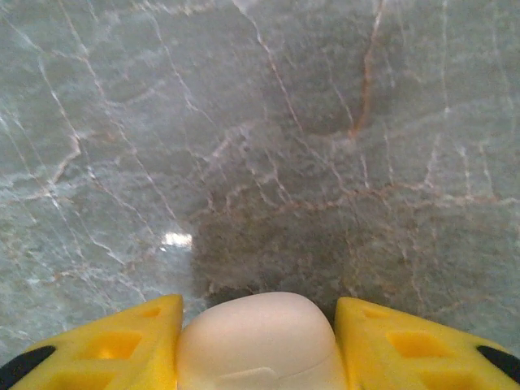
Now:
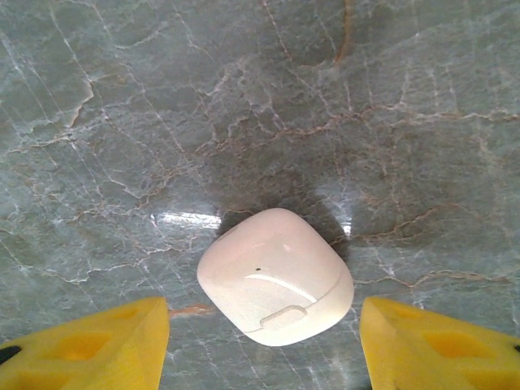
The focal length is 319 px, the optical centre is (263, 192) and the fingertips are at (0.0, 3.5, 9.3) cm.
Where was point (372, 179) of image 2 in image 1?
[390, 263]
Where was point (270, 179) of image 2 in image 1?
[272, 255]
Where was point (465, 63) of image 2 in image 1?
[503, 144]
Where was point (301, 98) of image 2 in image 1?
[311, 170]
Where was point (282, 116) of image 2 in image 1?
[288, 188]
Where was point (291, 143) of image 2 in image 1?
[297, 218]
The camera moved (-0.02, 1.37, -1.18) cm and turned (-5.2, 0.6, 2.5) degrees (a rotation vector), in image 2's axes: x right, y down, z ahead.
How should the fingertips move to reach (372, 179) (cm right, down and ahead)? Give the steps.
In image 1: (390, 263)
Lens distortion: small
Without the rotation = (390, 263) rotated by (5.2, -0.6, -2.5) degrees = (387, 228)
Shift in y = 228 − 179 = 49 px
Pixels from centre = 228 − 192 = 36 px
Depth = (focal length × move down − pixels from centre × move ahead) / shift = (319 × 1.37 − 36 × (-1.18)) / 49 = (437.03 − (-42.48)) / 49 = 479.51 / 49 = 9.8 cm
Right of the camera = (x − centre x) × depth / focal length = (372 − 263) × 9.8 / 319 = 3.3 cm
Down from the camera = (y − centre y) × depth / focal length = (179 − 192) × 9.8 / 319 = -0.4 cm
Offset = (right, down, depth) − fingertips = (3.3, -0.4, 9.8) − (0.0, 3.5, 9.3) = (3.3, -3.9, 0.5) cm
Between the fingers? no
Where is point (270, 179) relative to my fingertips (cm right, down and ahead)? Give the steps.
In image 1: (272, 255)
Lens distortion: small
Without the rotation = (272, 255) rotated by (5.2, -0.6, -2.5) degrees = (271, 225)
Shift in y = 225 − 179 = 46 px
Pixels from centre = 225 − 192 = 33 px
Depth = (focal length × move down − pixels from centre × move ahead) / shift = (319 × 1.37 − 33 × (-1.18)) / 46 = (437.03 − (-38.94)) / 46 = 475.97 / 46 = 10.3 cm
Right of the camera = (x − centre x) × depth / focal length = (270 − 263) × 10.3 / 319 = 0.2 cm
Down from the camera = (y − centre y) × depth / focal length = (179 − 192) × 10.3 / 319 = -0.4 cm
Offset = (right, down, depth) − fingertips = (0.2, -0.4, 10.3) − (0.0, 3.5, 9.3) = (0.2, -3.9, 1.0) cm
Between the fingers? no
